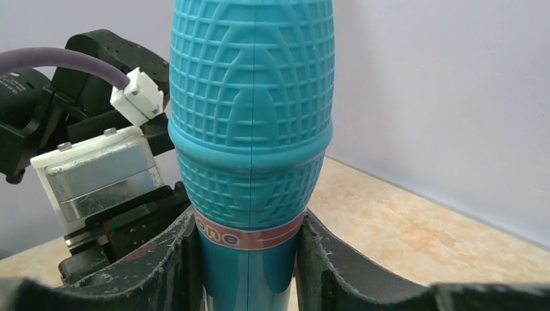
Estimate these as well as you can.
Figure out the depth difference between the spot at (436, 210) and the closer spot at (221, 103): 56.8 centimetres
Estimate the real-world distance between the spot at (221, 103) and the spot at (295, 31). 2.1 centimetres
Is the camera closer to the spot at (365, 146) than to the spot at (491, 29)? no
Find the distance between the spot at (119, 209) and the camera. 18.8 centimetres
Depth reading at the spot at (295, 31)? 7.1 centimetres
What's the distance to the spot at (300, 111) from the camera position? 7.7 centimetres
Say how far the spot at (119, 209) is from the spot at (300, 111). 14.8 centimetres
